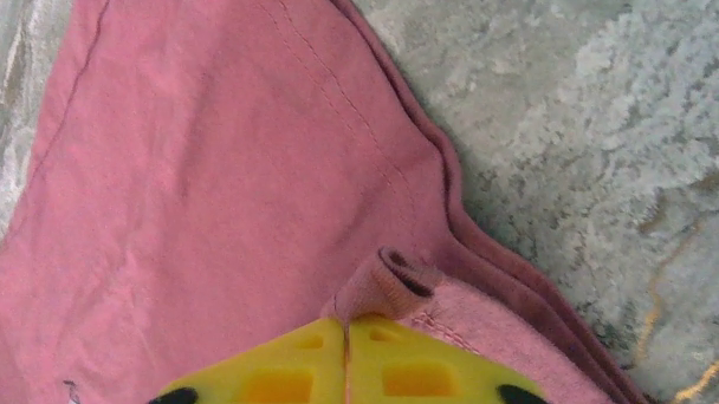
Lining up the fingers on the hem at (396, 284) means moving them 0.9 cm right and 1.5 cm up.
